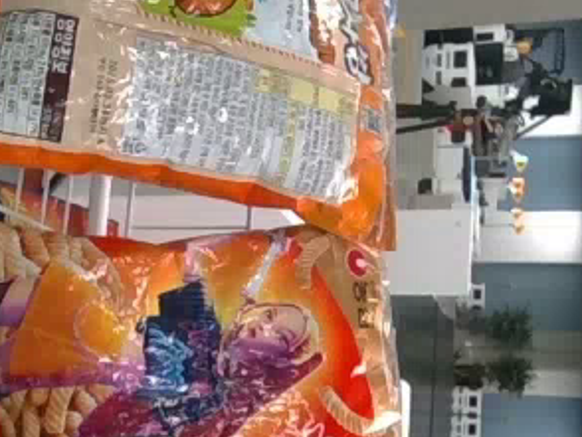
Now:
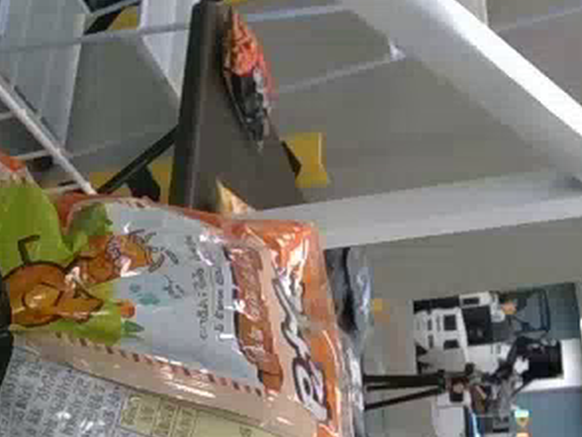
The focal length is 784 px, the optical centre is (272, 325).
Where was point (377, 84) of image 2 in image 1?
out of view
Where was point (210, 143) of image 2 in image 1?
out of view
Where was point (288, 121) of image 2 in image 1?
out of view
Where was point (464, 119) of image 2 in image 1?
out of view
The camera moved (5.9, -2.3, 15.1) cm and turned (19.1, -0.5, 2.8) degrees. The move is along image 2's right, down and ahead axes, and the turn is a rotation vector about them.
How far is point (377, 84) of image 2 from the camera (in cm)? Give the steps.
In image 1: out of view, so can't triangulate
Estimated depth ≈ 187.7 cm
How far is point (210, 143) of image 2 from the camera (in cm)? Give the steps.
In image 1: out of view, so can't triangulate
Estimated depth ≈ 127.1 cm
